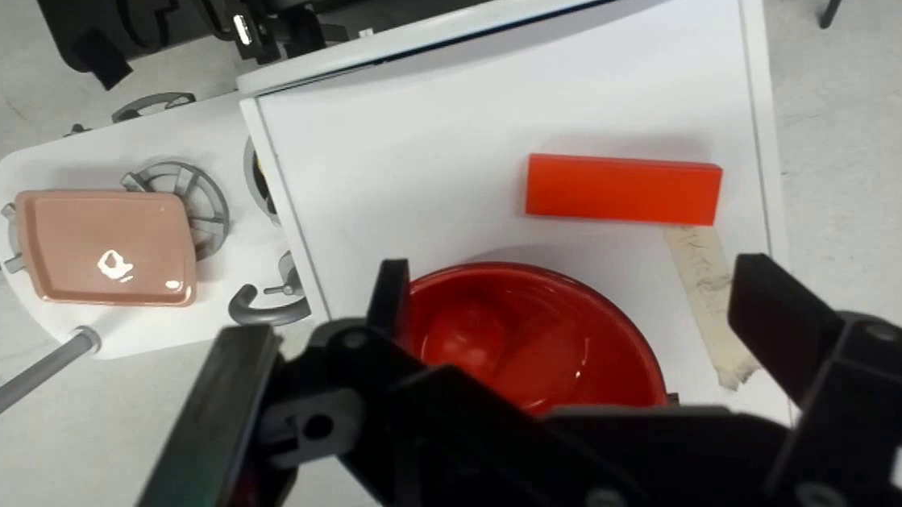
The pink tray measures 15.1 centimeters across.
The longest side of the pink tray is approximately 22.2 centimeters.
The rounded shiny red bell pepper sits 29.8 centimeters from the camera.
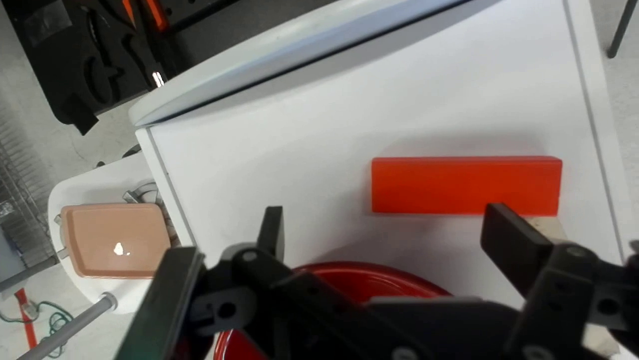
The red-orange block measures 3.1 centimeters across.
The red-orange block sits 19.3 centimeters from the camera.
